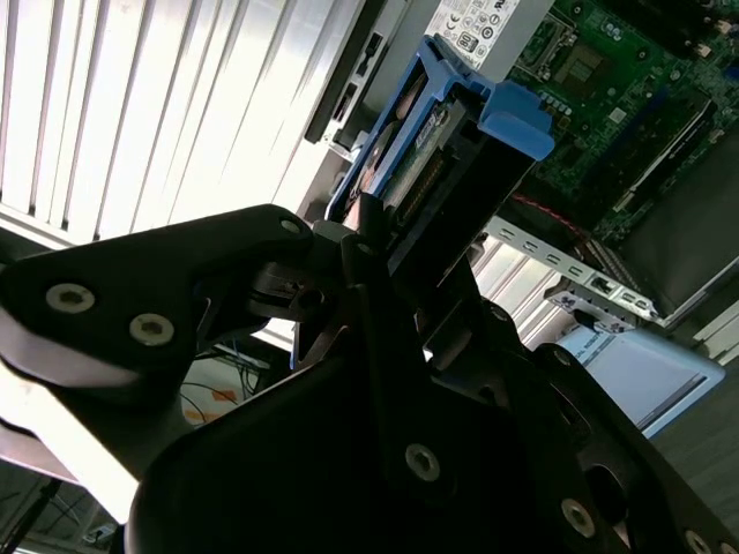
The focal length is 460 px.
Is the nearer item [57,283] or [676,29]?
[57,283]

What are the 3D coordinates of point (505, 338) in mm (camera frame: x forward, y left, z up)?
(111, -33, -16)

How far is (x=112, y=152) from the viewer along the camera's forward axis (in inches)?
20.15

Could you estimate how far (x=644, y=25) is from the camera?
0.396 m

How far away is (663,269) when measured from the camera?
432mm

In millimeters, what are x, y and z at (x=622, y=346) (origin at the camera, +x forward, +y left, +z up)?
(573, -322, -92)

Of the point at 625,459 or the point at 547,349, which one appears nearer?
the point at 625,459

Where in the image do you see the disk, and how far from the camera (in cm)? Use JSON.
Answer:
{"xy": [463, 174], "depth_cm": 12.0}

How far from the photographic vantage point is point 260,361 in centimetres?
152.0

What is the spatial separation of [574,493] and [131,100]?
0.542 metres

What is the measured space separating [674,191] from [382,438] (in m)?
0.520

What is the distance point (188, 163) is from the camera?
0.513 m

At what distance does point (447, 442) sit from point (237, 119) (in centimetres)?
47.7

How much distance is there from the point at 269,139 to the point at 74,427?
18.17 inches

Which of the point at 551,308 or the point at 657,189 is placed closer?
the point at 657,189

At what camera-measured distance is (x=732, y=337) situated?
59.5cm

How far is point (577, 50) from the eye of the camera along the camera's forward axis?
1.344 feet

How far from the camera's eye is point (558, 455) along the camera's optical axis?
0.253 ft
